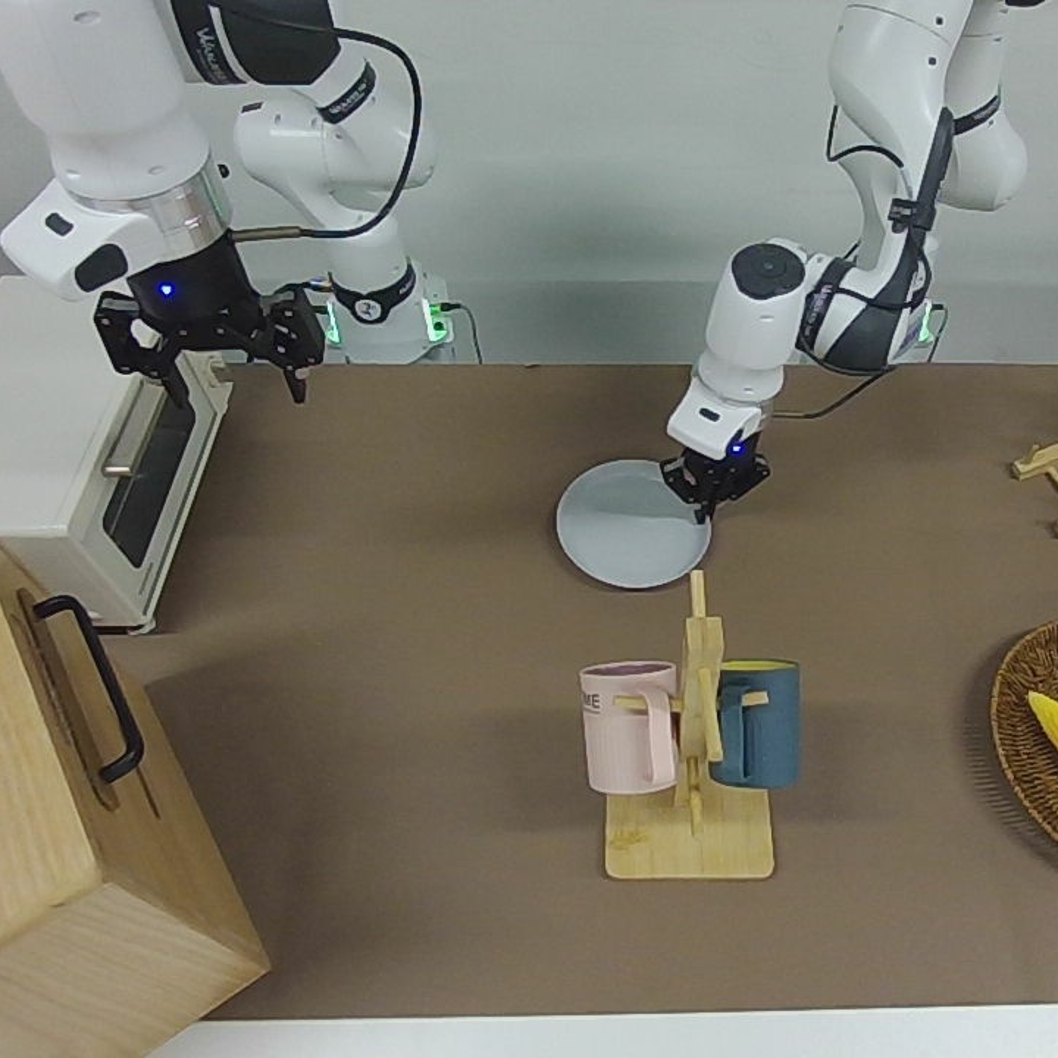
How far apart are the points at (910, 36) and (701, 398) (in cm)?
37.4
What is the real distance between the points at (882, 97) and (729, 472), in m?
0.401
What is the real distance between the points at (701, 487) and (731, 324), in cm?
24.2
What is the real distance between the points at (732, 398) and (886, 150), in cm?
27.4
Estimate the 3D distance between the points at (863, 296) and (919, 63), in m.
0.207
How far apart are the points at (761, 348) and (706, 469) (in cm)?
19.5
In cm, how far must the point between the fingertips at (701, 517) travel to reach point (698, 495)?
5.6
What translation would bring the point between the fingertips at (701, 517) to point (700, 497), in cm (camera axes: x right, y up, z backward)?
-0.5, 2.3, 5.1
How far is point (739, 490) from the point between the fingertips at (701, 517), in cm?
7.0
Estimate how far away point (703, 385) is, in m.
0.911
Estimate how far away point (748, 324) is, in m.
0.830
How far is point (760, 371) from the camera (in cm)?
87.1
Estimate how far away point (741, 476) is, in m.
1.054
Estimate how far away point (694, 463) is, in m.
1.003
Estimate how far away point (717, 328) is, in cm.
85.4
